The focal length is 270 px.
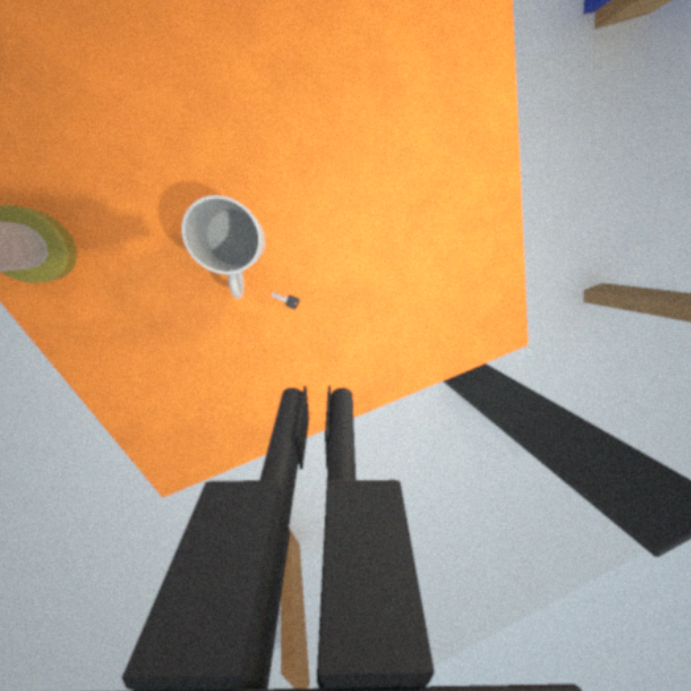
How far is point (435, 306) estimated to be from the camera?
1.672 ft

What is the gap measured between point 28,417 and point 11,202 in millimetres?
1479

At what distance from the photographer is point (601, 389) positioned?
6.932 feet

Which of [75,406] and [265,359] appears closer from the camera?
[265,359]

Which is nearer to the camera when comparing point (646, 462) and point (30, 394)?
point (646, 462)

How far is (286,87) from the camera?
1.150 ft

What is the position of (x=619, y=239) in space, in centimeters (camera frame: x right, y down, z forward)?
(169.5, -66.0, 167.0)

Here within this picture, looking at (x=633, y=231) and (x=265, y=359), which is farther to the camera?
(x=633, y=231)

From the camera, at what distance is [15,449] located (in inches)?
50.72

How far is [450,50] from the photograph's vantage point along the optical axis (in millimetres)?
377

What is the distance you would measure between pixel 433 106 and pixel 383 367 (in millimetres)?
421

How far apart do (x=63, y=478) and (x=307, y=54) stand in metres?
2.01

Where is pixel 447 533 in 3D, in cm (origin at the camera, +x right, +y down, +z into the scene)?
(83.9, 154.4, 227.3)

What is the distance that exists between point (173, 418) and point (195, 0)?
0.56m

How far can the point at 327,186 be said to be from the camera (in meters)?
0.40

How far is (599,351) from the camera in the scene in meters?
1.96

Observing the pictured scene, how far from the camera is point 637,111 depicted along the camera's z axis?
4.652 ft
